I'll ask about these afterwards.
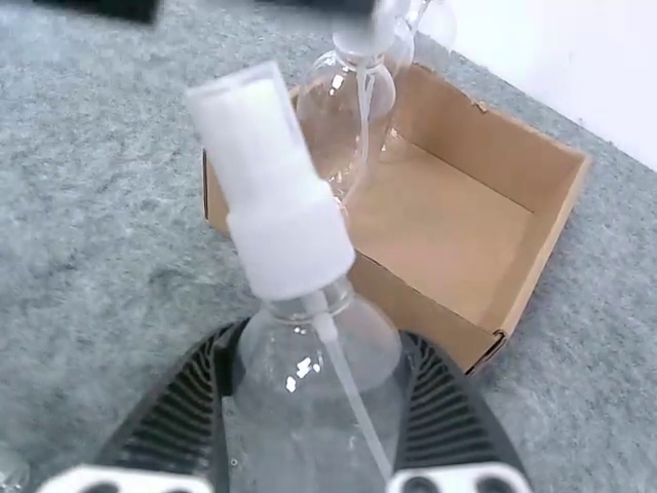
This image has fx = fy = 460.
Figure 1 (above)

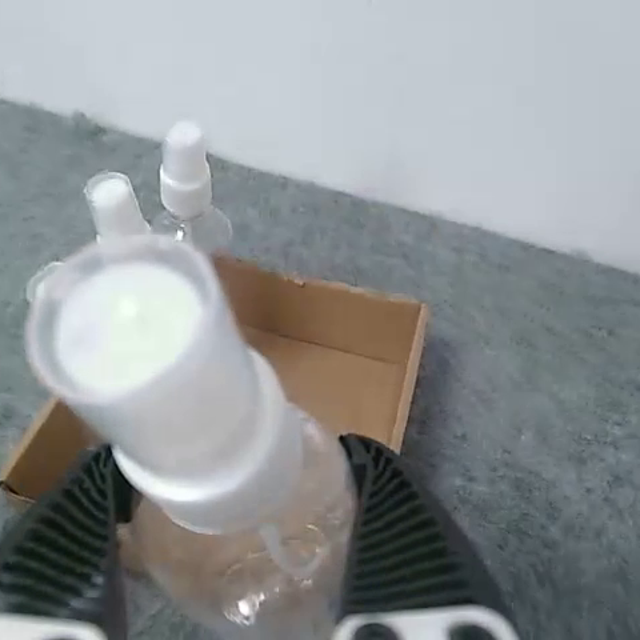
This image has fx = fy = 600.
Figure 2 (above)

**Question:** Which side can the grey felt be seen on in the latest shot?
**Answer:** Right.

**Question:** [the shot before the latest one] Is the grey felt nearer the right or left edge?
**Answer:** Left.

